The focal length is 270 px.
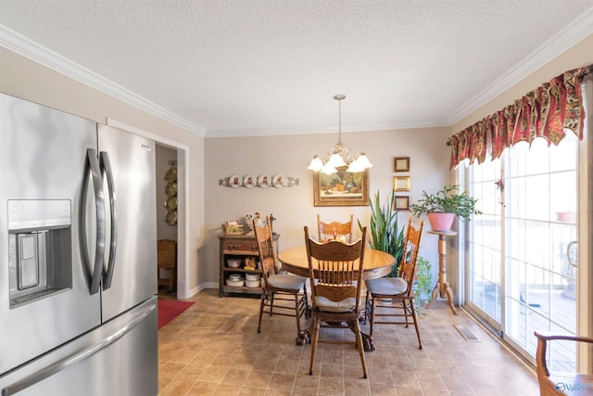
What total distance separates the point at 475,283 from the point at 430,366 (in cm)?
152

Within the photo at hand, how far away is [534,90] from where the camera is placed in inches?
79.0

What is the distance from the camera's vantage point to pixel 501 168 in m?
2.62

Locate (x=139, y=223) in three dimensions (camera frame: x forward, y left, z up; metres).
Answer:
(1.59, 0.92, -0.15)

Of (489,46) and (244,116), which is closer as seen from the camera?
(489,46)

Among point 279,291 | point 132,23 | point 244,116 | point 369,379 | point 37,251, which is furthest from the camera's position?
point 244,116

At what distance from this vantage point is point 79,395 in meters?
1.22

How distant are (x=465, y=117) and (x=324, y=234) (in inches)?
86.4

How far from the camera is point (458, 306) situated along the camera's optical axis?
11.2 feet

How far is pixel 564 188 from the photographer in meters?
1.90

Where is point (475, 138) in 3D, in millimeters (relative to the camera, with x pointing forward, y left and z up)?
(2822, -1851, 612)

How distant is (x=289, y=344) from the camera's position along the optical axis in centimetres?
253

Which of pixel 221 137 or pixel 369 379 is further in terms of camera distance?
pixel 221 137

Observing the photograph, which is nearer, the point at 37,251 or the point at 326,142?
the point at 37,251

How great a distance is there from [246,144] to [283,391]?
3.16m

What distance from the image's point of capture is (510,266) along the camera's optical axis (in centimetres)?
251

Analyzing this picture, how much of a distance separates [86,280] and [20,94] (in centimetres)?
141

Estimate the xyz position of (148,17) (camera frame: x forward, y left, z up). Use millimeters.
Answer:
(1528, 826, 1010)

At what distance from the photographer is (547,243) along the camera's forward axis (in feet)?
6.79

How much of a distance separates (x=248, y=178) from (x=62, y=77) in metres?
2.35

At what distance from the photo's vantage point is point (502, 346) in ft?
8.13

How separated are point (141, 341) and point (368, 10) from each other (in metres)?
2.27

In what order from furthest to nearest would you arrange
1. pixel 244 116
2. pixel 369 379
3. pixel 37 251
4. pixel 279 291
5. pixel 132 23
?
pixel 244 116 > pixel 279 291 > pixel 369 379 > pixel 132 23 > pixel 37 251
